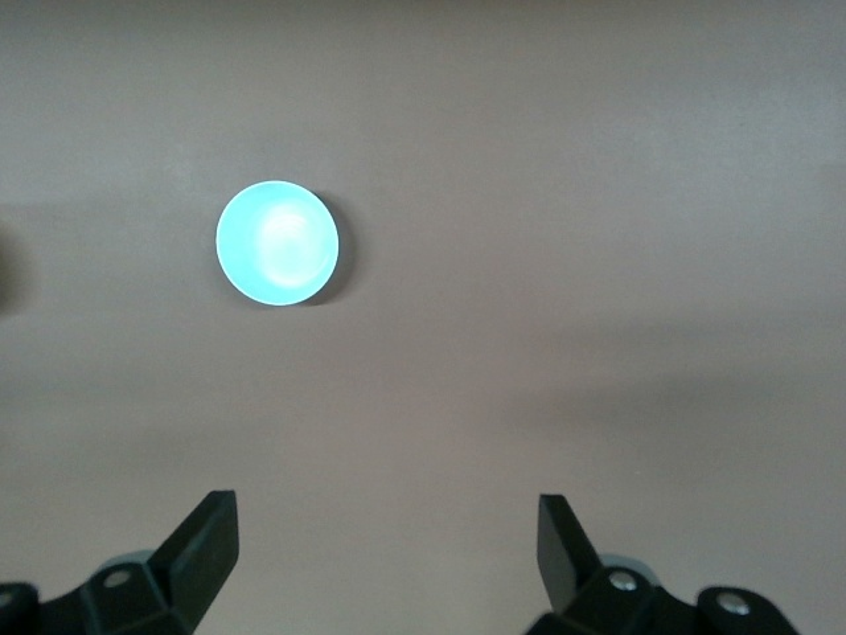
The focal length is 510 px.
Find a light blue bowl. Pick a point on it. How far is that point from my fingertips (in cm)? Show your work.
Where the fingertips would meet: at (392, 505), depth ≈ 16.4 cm
Light blue bowl: at (278, 232), depth ≈ 53.5 cm
Ahead = object depth - fingertip depth = 53.5 - 16.4 = 37.1 cm
Right of the fingertips ≈ -14.4 cm
Down from the fingertips ≈ -15.1 cm
Distance = √(ahead² + right² + down²) = √(37.1² + (-14.4)² + (-15.1)²) = 42.6 cm
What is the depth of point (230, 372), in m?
0.561
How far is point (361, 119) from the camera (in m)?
0.521
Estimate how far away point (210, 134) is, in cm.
52.4
